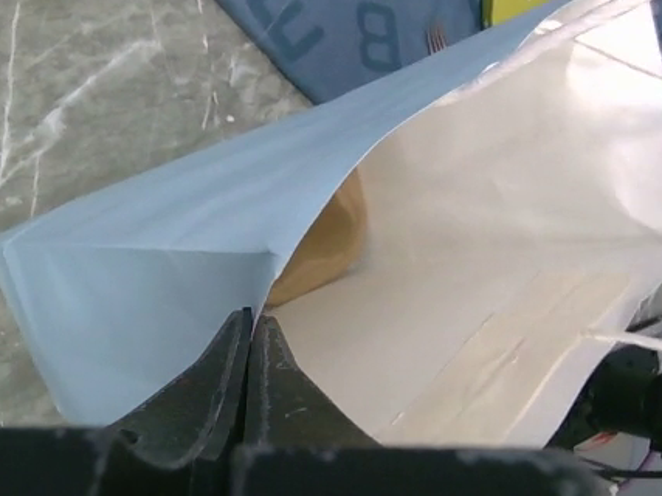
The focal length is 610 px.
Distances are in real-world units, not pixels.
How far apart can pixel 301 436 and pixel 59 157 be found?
347 millimetres

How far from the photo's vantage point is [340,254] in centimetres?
40.4

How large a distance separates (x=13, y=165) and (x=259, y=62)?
0.620ft

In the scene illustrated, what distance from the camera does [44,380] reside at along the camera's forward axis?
1.140 feet

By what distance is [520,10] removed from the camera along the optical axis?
0.584 m

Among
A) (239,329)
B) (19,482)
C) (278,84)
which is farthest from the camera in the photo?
(278,84)

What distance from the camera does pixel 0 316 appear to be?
348 millimetres

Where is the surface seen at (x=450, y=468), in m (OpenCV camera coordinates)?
(0.006, 0.012, 0.033)

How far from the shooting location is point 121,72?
15.43 inches

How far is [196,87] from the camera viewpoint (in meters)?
0.420

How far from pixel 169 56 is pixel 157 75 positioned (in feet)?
0.055

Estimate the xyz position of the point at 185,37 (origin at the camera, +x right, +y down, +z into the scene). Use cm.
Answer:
(-10.2, -14.6, 41.7)

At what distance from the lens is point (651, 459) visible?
66.4 cm

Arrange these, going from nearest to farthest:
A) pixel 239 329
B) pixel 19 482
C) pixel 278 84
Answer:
pixel 19 482 < pixel 239 329 < pixel 278 84

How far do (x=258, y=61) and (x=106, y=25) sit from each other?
11.1cm

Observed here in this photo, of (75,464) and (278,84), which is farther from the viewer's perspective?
(278,84)

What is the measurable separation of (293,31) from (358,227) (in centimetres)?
16.1

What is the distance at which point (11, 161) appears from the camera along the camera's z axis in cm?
35.4

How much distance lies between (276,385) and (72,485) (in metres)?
0.066

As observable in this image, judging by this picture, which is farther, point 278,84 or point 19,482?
point 278,84

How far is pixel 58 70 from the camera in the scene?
371 mm

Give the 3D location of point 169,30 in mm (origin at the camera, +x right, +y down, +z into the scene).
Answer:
(-111, -150, 411)
